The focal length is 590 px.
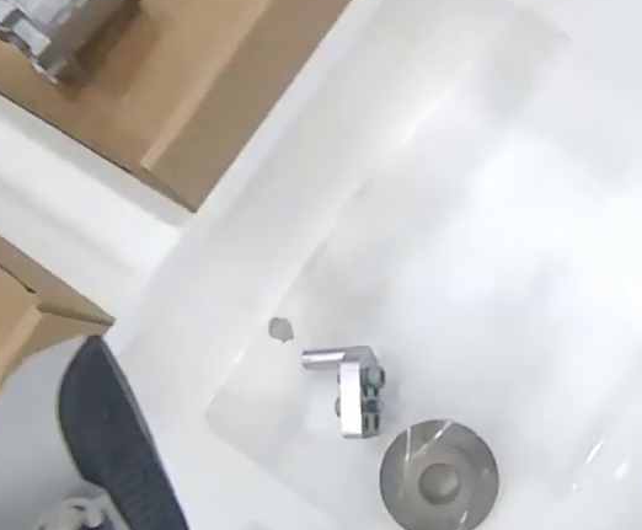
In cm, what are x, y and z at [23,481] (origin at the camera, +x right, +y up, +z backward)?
(-4.3, -3.1, -8.4)

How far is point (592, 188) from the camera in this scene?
0.289m

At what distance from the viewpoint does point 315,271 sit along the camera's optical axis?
0.296 metres

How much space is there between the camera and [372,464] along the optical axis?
271 mm

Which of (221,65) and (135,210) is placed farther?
(135,210)

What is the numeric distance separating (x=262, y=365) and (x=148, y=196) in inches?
4.10

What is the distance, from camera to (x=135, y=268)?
0.304m

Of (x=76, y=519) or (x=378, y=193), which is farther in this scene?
(x=378, y=193)

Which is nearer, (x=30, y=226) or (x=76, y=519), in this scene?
(x=76, y=519)

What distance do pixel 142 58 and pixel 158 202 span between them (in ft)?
0.248

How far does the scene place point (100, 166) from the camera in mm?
319

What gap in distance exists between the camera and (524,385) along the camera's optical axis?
0.894 feet

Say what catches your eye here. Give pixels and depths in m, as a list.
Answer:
- round metal flange [439,481]: 0.254 m
- small L-shaped bracket [353,394]: 0.259 m
- ribbed metal cylinder [62,0]: 0.289 m

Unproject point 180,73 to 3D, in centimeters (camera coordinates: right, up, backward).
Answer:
(-7.1, 9.6, -32.1)

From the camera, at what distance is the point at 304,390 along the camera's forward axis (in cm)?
28.3

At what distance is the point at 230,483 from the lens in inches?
10.77

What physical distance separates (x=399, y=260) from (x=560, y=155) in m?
0.095

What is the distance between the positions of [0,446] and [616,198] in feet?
0.931
